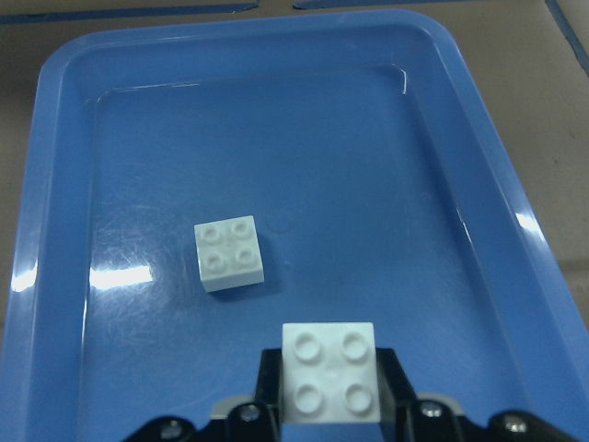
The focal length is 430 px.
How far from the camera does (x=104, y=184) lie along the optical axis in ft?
0.852

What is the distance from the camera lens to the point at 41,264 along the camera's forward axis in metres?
0.209

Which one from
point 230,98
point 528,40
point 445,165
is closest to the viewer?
point 445,165

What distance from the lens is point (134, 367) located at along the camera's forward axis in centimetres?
21.1

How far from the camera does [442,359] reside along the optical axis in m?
0.217

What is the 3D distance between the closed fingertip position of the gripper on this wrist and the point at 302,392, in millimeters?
22

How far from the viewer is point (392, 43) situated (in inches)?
11.82

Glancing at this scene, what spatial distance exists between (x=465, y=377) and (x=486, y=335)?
25mm

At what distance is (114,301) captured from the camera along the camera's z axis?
0.227m

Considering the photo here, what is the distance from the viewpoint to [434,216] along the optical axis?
0.255m

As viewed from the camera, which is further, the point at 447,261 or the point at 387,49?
the point at 387,49

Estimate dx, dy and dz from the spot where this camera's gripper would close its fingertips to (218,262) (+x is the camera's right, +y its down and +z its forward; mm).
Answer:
(-52, -37, 57)

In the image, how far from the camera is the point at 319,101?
29.3cm

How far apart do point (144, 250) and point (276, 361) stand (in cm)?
12.9

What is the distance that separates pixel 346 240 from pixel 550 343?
113 mm

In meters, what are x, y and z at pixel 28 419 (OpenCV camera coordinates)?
(-0.113, 0.084, 0.177)

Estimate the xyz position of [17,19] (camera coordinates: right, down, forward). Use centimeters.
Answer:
(-21.8, -15.3, 32.5)

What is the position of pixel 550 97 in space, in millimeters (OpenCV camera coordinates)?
(180, -87, 305)

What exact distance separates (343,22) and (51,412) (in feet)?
0.915

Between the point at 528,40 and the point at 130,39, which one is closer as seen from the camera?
the point at 130,39

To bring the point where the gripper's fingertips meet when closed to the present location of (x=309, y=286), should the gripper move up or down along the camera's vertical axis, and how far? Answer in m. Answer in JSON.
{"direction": "up", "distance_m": 0.022}

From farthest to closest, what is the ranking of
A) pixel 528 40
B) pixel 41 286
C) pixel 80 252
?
1. pixel 528 40
2. pixel 80 252
3. pixel 41 286

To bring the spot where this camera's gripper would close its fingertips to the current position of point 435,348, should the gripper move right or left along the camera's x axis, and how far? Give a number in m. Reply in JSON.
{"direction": "right", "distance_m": 0.059}

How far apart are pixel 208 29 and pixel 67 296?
186 mm

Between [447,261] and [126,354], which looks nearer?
[126,354]

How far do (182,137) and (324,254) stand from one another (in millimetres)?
121

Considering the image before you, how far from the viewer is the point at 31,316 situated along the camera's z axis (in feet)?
0.643
